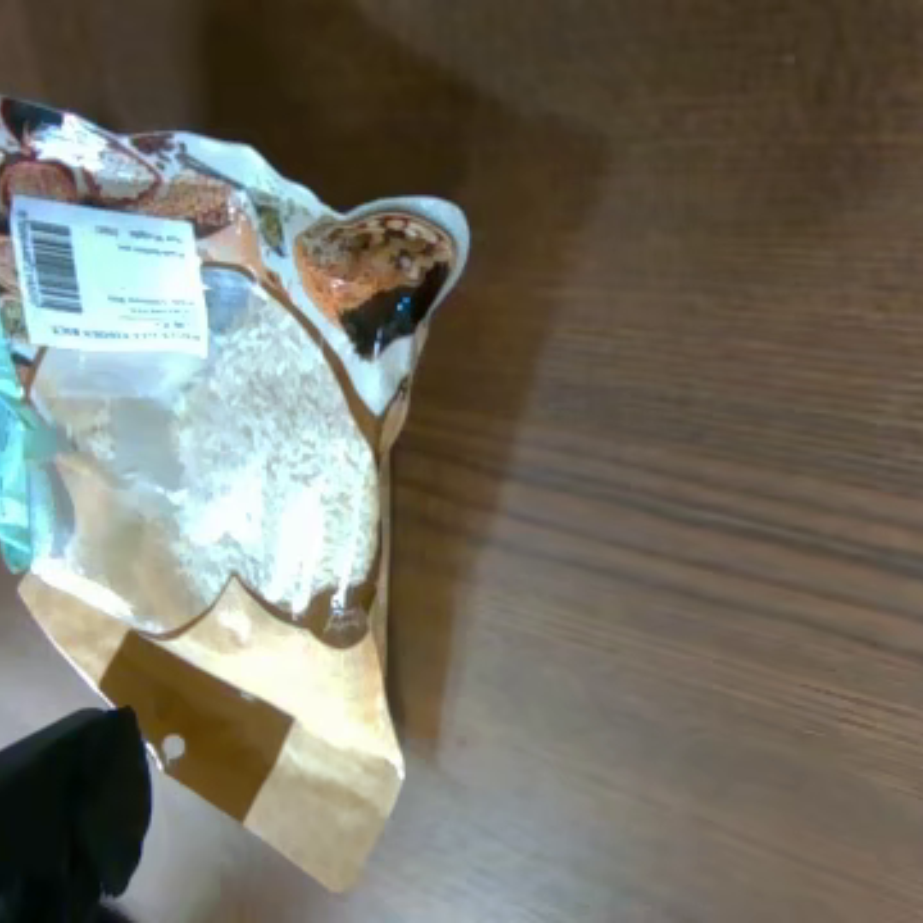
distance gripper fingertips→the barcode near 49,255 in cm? 19.6
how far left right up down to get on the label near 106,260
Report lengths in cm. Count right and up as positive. -11.3, +2.9
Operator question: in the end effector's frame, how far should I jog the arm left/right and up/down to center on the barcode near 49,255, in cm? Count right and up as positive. -12.9, +3.0
